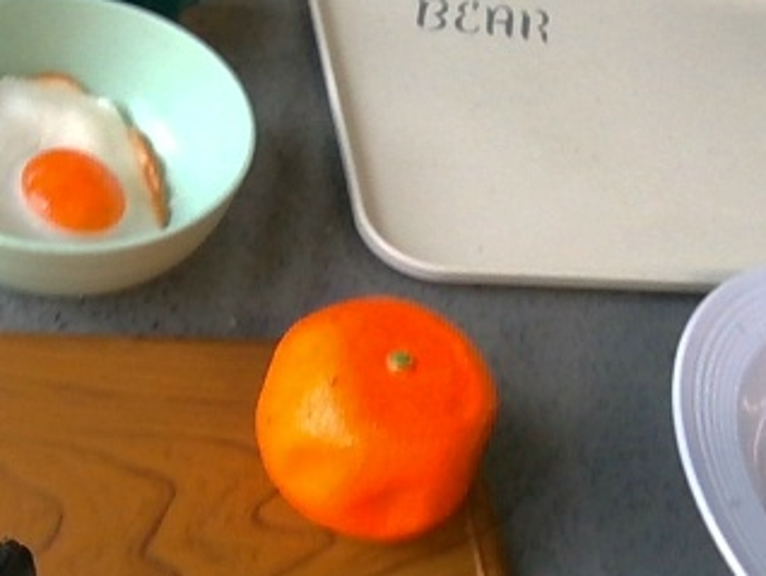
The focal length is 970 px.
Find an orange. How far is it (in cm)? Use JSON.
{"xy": [374, 410], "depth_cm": 26.7}
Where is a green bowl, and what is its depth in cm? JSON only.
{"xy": [133, 59], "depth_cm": 37.4}
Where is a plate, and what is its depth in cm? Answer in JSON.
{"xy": [562, 114], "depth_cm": 47.9}
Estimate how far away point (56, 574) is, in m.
0.277
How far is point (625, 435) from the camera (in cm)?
36.8
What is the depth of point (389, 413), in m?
0.267
